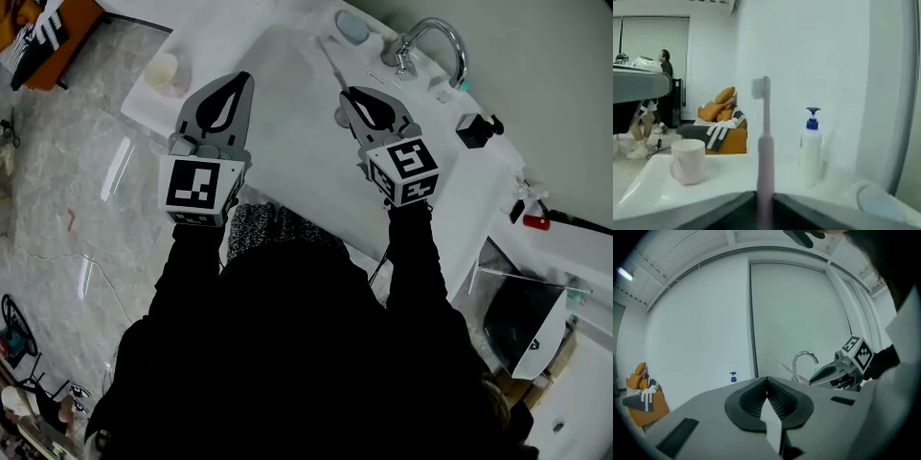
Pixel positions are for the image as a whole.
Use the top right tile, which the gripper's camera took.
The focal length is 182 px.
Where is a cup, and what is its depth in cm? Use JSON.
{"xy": [686, 160], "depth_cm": 39.4}
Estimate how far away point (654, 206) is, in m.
0.311
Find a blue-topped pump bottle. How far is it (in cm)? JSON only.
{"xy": [810, 142], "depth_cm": 42.8}
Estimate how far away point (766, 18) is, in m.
1.337
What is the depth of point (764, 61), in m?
1.372
